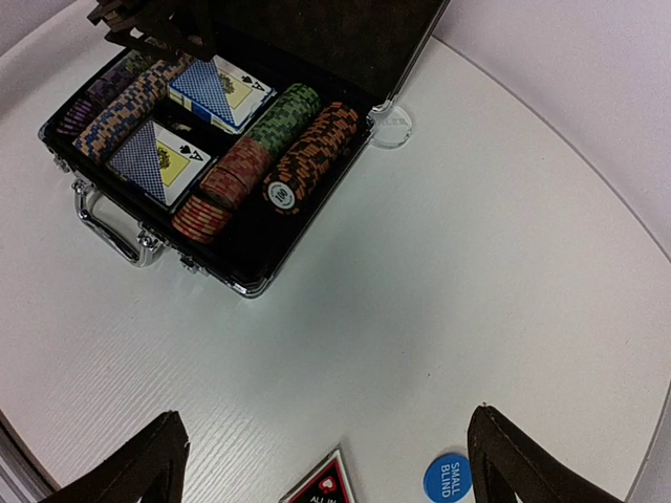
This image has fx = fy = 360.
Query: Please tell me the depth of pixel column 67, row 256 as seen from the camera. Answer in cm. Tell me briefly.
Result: The camera sees pixel column 67, row 256 at a depth of 28 cm.
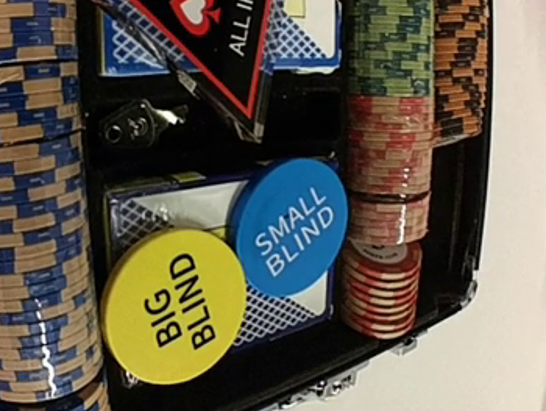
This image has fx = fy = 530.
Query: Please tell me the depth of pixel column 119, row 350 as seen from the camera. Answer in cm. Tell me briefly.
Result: The camera sees pixel column 119, row 350 at a depth of 15 cm.
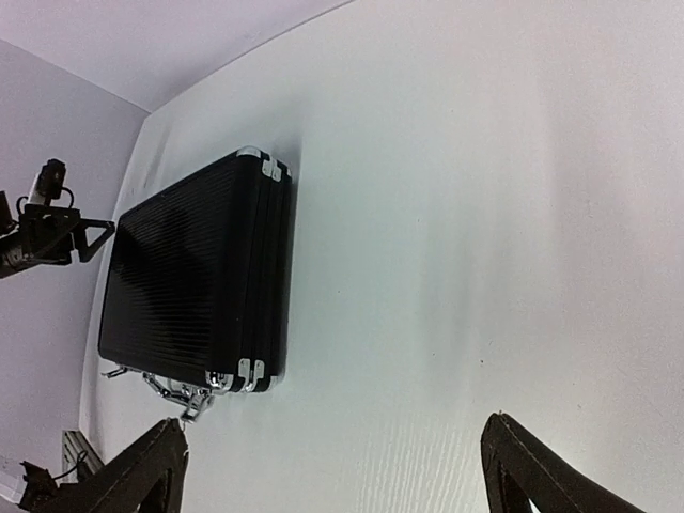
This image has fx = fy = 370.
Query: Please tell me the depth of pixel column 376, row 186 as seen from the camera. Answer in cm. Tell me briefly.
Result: The camera sees pixel column 376, row 186 at a depth of 29 cm.
